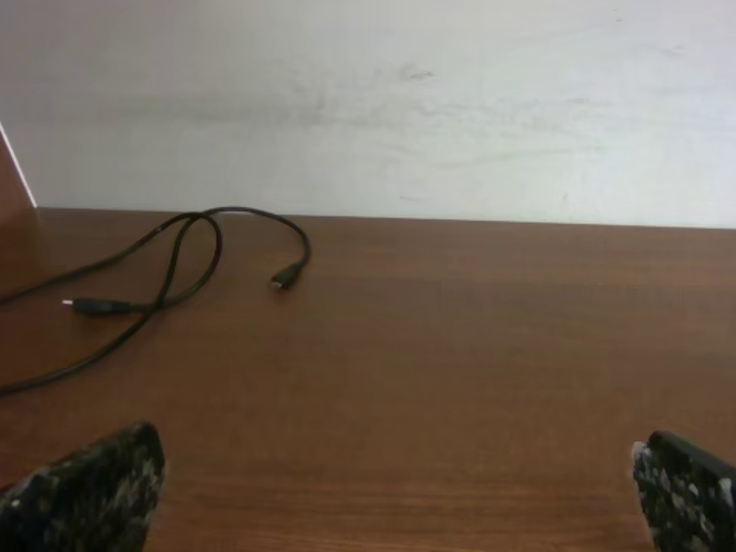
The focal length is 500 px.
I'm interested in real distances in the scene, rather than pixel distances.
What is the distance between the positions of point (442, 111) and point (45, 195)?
541mm

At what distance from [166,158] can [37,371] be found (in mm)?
330

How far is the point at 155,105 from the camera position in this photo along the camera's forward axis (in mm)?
615

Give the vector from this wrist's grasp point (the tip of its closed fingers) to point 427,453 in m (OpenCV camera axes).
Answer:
(0.030, 0.077, 0.214)

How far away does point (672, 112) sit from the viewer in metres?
0.52

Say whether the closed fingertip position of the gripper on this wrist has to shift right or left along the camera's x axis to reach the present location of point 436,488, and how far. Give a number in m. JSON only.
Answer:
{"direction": "right", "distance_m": 0.032}

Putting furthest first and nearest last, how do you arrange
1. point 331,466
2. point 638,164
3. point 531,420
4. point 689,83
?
1. point 638,164
2. point 689,83
3. point 531,420
4. point 331,466

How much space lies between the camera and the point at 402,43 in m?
0.53

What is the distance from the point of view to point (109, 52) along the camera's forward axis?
1.950 ft

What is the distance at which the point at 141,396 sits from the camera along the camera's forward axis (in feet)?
1.22

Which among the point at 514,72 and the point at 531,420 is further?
the point at 514,72

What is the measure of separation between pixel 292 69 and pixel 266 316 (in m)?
0.29

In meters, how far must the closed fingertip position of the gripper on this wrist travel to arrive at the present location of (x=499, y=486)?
0.22

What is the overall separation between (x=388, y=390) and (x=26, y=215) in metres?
0.59

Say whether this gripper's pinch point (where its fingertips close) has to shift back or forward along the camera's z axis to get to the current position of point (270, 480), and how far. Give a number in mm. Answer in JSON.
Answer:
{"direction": "forward", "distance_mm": 204}

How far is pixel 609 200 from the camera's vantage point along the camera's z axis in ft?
1.89

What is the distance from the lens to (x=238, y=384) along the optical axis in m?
0.38

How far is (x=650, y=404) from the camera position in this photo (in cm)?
33.2

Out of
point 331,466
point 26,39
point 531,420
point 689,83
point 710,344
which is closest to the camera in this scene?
point 331,466

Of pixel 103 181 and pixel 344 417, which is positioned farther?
pixel 103 181

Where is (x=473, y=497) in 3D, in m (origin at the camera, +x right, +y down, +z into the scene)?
(0.060, 0.127, 0.279)

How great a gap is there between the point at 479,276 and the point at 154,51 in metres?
0.45

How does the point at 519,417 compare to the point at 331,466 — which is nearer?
the point at 331,466

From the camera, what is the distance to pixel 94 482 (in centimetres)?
7.6

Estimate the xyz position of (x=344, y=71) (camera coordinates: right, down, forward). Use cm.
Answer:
(-2.5, -22.8, 55.8)

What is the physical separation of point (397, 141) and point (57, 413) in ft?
1.38

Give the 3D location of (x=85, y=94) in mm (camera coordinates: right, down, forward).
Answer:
(-337, -218, 624)
